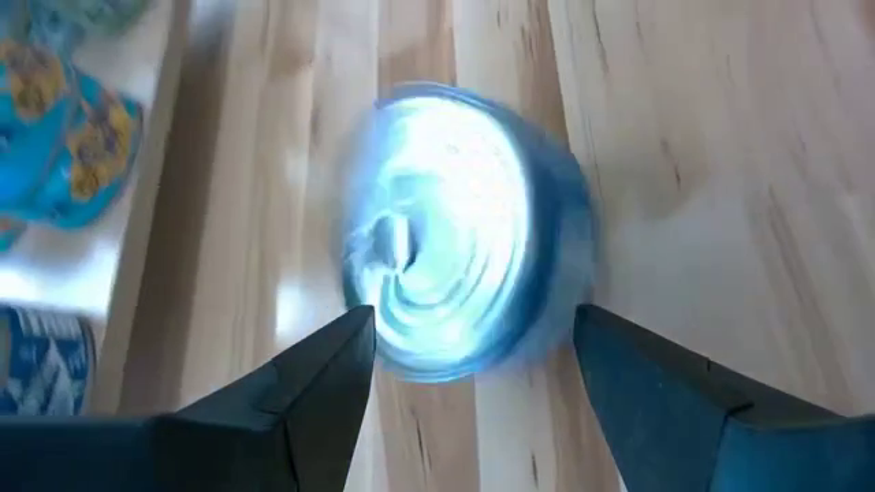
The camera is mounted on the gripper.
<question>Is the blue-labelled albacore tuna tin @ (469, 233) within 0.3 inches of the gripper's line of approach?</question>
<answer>no</answer>
